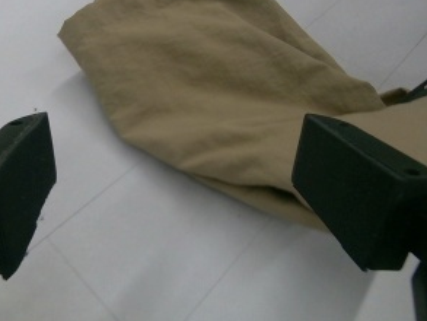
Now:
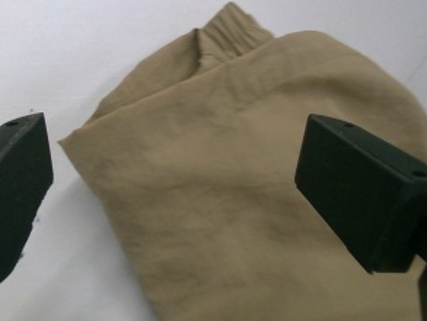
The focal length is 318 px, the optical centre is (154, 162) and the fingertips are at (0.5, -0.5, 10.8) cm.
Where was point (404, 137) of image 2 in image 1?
[270, 23]
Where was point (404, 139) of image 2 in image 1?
[270, 24]
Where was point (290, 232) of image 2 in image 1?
[198, 78]
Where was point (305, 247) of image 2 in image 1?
[210, 90]
